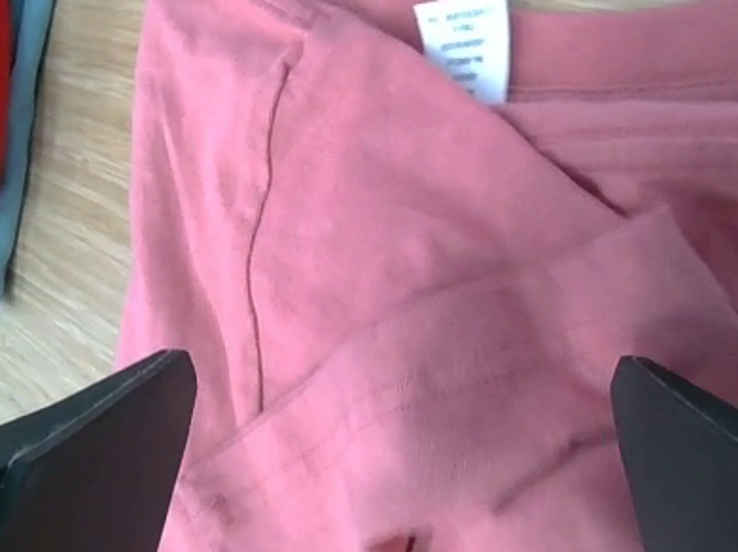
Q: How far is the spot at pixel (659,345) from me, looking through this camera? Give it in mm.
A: 149 mm.
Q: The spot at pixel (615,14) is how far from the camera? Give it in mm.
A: 166 mm.
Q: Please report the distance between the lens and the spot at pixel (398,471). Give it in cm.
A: 17.4 cm.
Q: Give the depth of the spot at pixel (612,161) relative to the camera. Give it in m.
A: 0.164 m.
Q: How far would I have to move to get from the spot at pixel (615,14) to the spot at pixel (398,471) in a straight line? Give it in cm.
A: 11.7 cm.
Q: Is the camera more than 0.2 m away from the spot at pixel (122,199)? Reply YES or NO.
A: YES.
